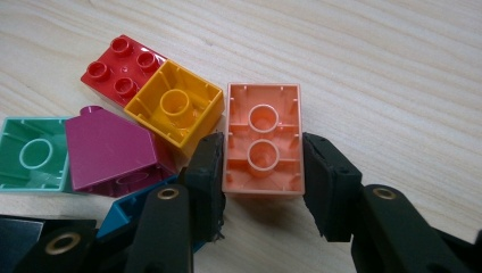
Suppose the peach-coloured brick near (263, 147) is dragged straight away from the magenta sloped brick near (108, 146). Which way does it move in the camera's view, left or right? Format: JSON
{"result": "right"}
If this photo were rotated a full 360 degrees, would the teal brick near (57, 167) end up to the right or left of the peach-coloured brick near (263, 147)? Format: JSON
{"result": "left"}
Sweeping sideways from the photo's centre, which direction gets you to the magenta sloped brick near (108, 146) before you hit the edge, left or right? Format: JSON
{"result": "left"}
Looking from the bottom of the picture upward, is the yellow brick near (174, 107) seen later than the mint-green brick near (32, 154)? Format: JSON
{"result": "yes"}
Suppose another picture is butted against this photo's right edge. Is the teal brick near (57, 167) nearer that shared border than the opposite edge? Format: JSON
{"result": "no"}
Compared with panning right, does panning the camera left carry more or less chance of the red brick near (119, 65) blocking the middle of the view? Format: JSON
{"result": "more"}
